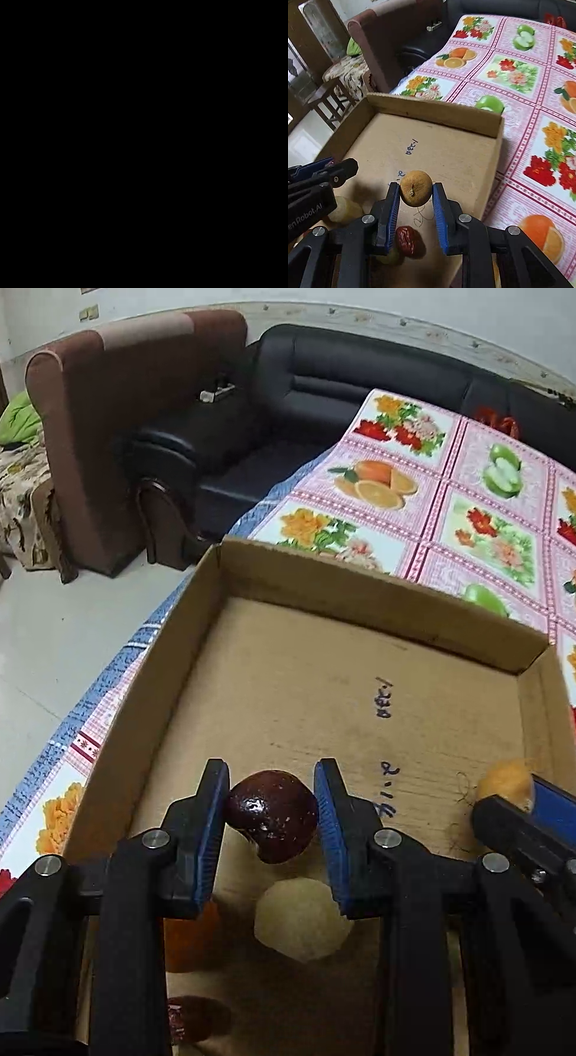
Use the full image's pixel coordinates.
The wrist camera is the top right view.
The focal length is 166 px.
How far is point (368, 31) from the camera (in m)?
0.906
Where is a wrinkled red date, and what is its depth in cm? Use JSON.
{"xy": [410, 241], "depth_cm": 12.7}
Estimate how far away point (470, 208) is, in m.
0.143
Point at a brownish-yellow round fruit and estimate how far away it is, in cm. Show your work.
Position in the image: (416, 188)
Edge pixels: (416, 170), (416, 207)
Span in pixels = 207 - 170 = 37 px
Actual span ~ 2.7 cm
Distance from the camera = focal length * actual span / span in pixels = 166 * 2.7 / 37 = 12.1 cm
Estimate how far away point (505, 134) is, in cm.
17.8
